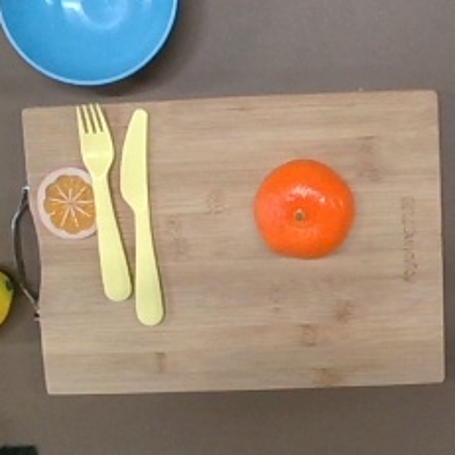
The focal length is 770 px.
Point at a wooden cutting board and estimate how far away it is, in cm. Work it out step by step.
Position in the image: (259, 318)
Edge pixels: (39, 250), (439, 236)
Apparent size = sqrt((439 - 39)**2 + (250 - 236)**2) = 400 px
True size ~ 32.1 cm
Distance = focal length * true size / apparent size = 770 * 32.1 / 400 = 61.8 cm
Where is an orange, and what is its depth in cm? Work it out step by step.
Position in the image: (302, 209)
Edge pixels: (255, 208), (353, 208)
Apparent size = 353 - 255 = 98 px
True size ~ 7.3 cm
Distance = focal length * true size / apparent size = 770 * 7.3 / 98 = 57.4 cm
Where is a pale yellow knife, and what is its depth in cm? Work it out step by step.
Position in the image: (148, 304)
Edge pixels: (130, 117), (148, 323)
Apparent size = sqrt((148 - 130)**2 + (323 - 117)**2) = 207 px
True size ~ 16.6 cm
Distance = focal length * true size / apparent size = 770 * 16.6 / 207 = 61.7 cm
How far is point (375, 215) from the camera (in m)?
0.60
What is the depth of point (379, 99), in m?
0.60
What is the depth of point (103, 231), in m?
0.61
